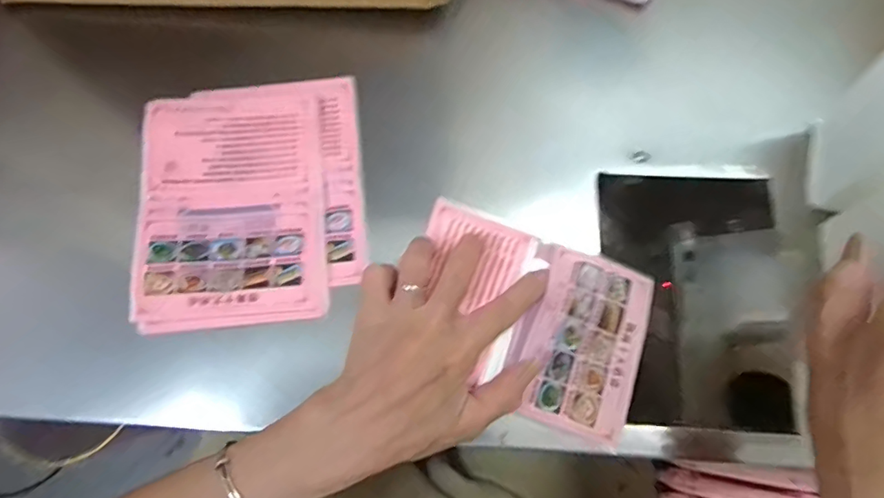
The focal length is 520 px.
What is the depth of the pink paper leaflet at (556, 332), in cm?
34.6
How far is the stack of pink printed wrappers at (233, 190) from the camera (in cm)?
37.0
